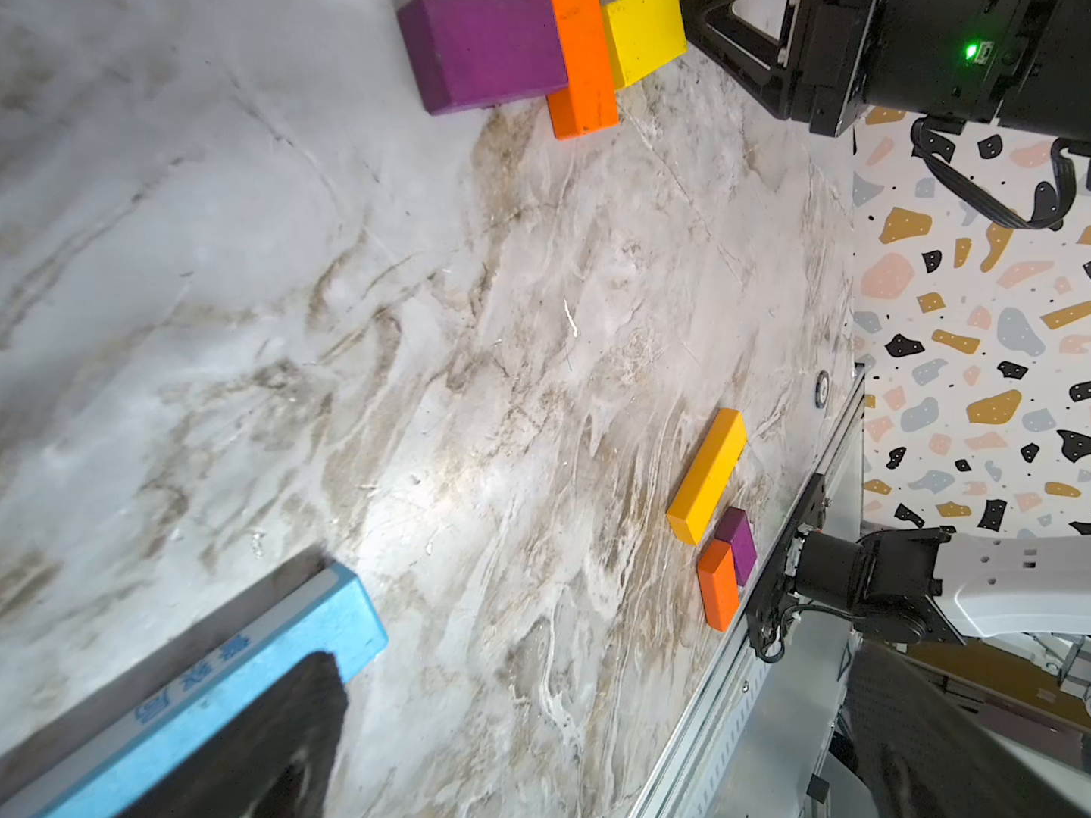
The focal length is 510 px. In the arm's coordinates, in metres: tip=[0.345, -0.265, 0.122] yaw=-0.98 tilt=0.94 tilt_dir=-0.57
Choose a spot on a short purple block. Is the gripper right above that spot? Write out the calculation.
Short purple block: pixel (486, 52)
Where the gripper would land: (331, 523)
Offset right in the picture ≈ 0.051 m
Offset up in the picture ≈ 0.141 m
Picture right, in the arm's axes = (cos(yaw), sin(yaw)) = (cos(-0.98), sin(-0.98)) = (0.557, -0.830)
Picture up, in the arm's axes = (-sin(yaw), cos(yaw)) = (0.830, 0.557)
Move = offset right · picture right + offset up · picture up = 0.051 · (0.557, -0.830) + 0.141 · (0.830, 0.557) = (0.145, 0.036) m
Goal = tip + move = (0.345, -0.265) + (0.145, 0.036) = (0.490, -0.229) m
Distance to move = √(0.145² + 0.036²) = 0.149 m
Lined up (within 0.02 m)? 0.149 ≥ 0.02, so no
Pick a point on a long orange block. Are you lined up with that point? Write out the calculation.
Long orange block: pixel (718, 566)
Where the gripper would land: (331, 523)
Offset right in the picture ≈ 0.255 m
Offset up in the picture ≈ -0.111 m
Picture right, in the arm's axes = (cos(yaw), sin(yaw)) = (cos(-0.98), sin(-0.98)) = (0.557, -0.830)
Picture up, in the arm's axes = (-sin(yaw), cos(yaw)) = (0.830, 0.557)
Move = offset right · picture right + offset up · picture up = 0.255 · (0.557, -0.830) + (-0.111) · (0.830, 0.557) = (0.050, -0.273) m
Goal = tip + move = (0.345, -0.265) + (0.050, -0.273) = (0.395, -0.538) m
Distance to move = √(0.050² + (-0.273)²) = 0.278 m
Lined up (within 0.02 m)? 0.278 ≥ 0.02, so no
